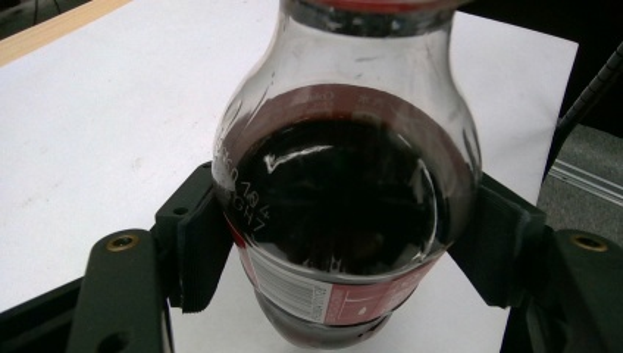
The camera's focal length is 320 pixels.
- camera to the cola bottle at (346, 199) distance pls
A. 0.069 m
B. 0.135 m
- A
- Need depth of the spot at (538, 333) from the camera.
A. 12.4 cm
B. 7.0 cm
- B
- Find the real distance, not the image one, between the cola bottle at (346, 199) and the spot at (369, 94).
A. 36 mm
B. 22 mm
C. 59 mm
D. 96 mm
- B
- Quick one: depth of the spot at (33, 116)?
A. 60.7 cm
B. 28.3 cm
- B
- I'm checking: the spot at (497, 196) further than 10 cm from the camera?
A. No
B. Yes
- A
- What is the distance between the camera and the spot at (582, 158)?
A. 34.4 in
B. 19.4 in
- A
